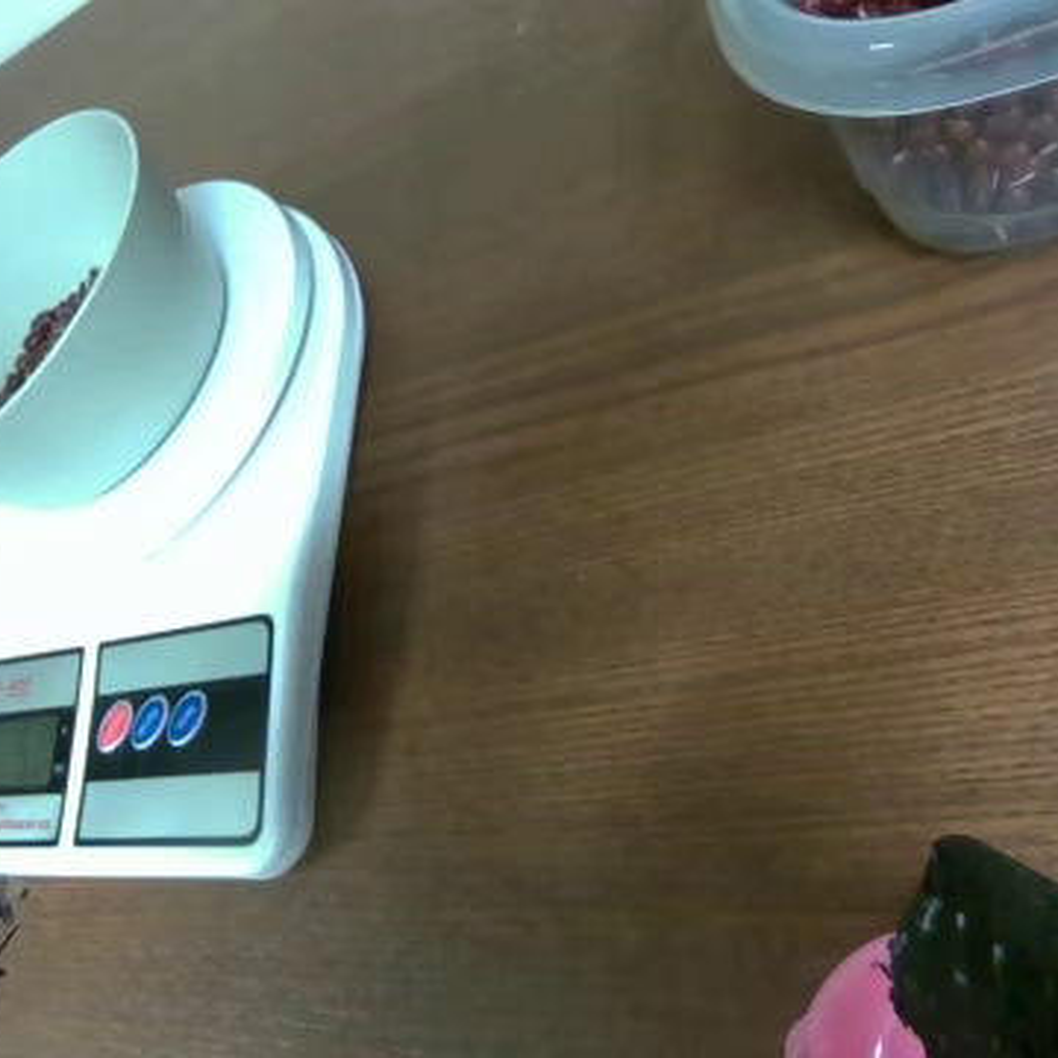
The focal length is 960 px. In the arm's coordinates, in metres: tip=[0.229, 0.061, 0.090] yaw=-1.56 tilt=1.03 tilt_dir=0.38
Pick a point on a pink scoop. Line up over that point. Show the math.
Pink scoop: pixel (853, 994)
Spot straight below the gripper: (757, 956)
Offset right in the image ≈ 0.021 m
Offset up in the image ≈ -0.008 m
Image right, in the arm's axes = (cos(yaw), sin(yaw)) = (cos(-1.56), sin(-1.56)) = (0.011, -1.000)
Image up, in the arm's axes = (-sin(yaw), cos(yaw)) = (1.000, 0.011)
Move = offset right × image right + offset up × image up = 0.021 × (0.011, -1.000) + (-0.008) × (1.000, 0.011) = (-0.008, -0.021) m
Target = tip + move = (0.229, 0.061) + (-0.008, -0.021) = (0.221, 0.040) m
Length of the move = √((-0.008)² + (-0.021)²) = 0.022 m
Lined up before moving (within 0.02 m)? 0.022 ≥ 0.02, so no
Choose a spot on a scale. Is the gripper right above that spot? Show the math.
Scale: pixel (127, 692)
Spot straight below the gripper: (757, 956)
Offset right in the image ≈ -0.157 m
Offset up in the image ≈ 0.070 m
Image right, in the arm's axes = (cos(yaw), sin(yaw)) = (cos(-1.56), sin(-1.56)) = (0.011, -1.000)
Image up, in the arm's axes = (-sin(yaw), cos(yaw)) = (1.000, 0.011)
Move = offset right × image right + offset up × image up = -0.157 × (0.011, -1.000) + 0.070 × (1.000, 0.011) = (0.068, 0.158) m
Target = tip + move = (0.229, 0.061) + (0.068, 0.158) = (0.297, 0.219) m
Length of the move = √(0.068² + 0.158²) = 0.172 m
Lined up (within 0.02 m)? 0.172 ≥ 0.02, so no
